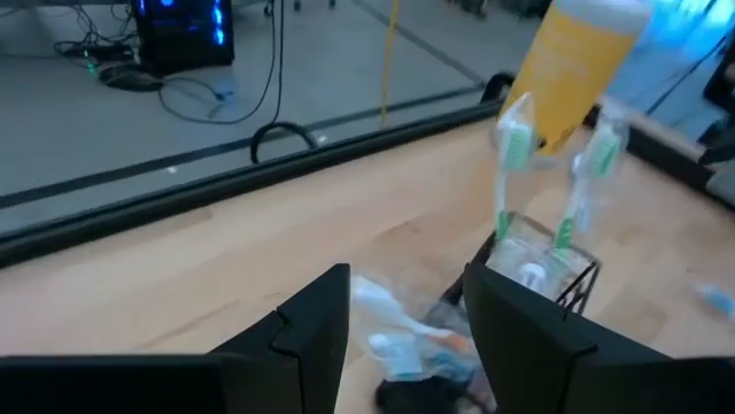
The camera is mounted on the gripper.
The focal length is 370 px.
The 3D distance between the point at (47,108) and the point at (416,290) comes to 2.16 metres.
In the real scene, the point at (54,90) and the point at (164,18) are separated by 0.65 metres, point to point.
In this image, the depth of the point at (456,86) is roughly 2.67 metres.
